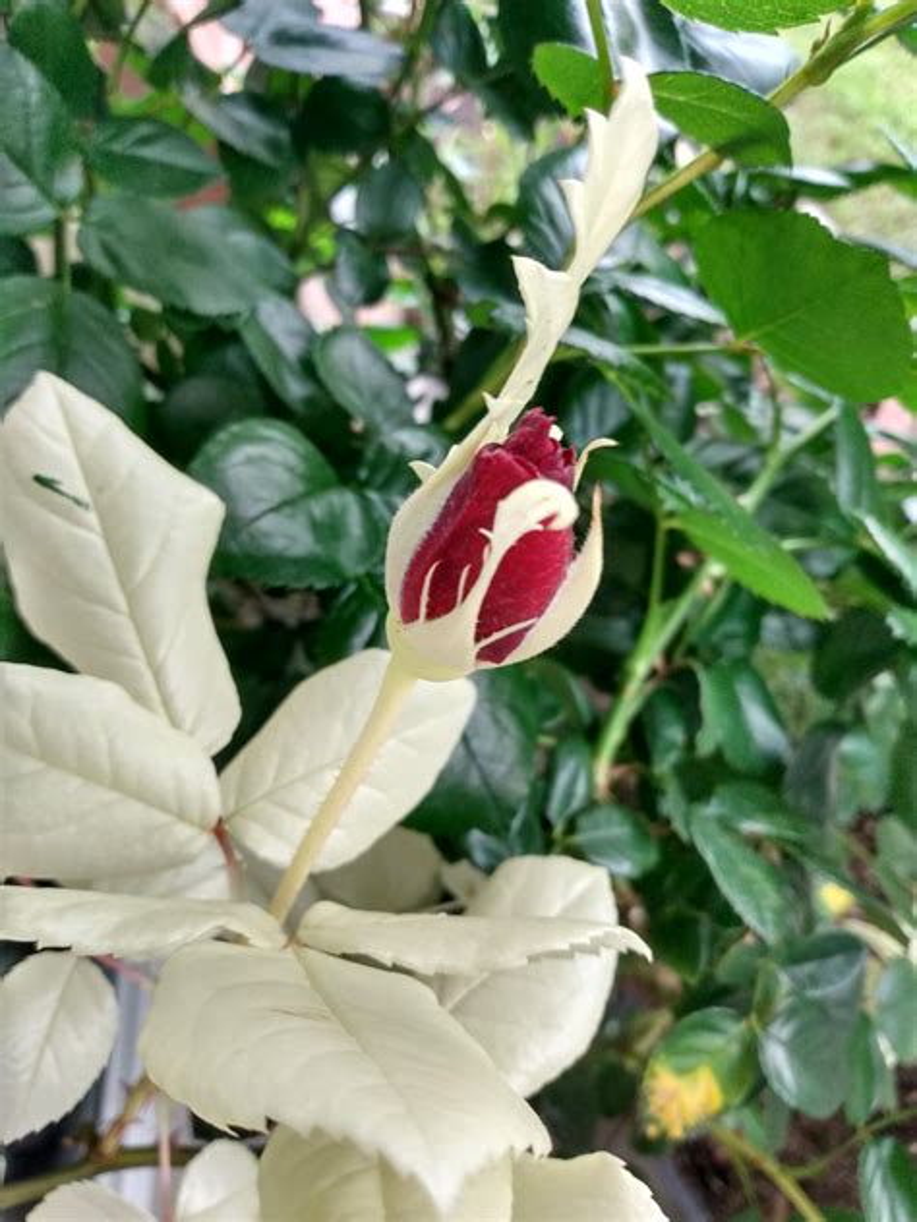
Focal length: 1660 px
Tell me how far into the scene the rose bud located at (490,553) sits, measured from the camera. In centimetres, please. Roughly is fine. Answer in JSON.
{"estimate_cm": 17}

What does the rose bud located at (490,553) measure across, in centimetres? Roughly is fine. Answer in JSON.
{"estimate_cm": 2}

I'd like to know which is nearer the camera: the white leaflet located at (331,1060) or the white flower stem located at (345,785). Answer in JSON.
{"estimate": "white leaflet"}

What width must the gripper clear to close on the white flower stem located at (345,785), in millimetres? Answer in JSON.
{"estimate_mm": 3}

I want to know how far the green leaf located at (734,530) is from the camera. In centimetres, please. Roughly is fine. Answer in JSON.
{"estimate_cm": 26}

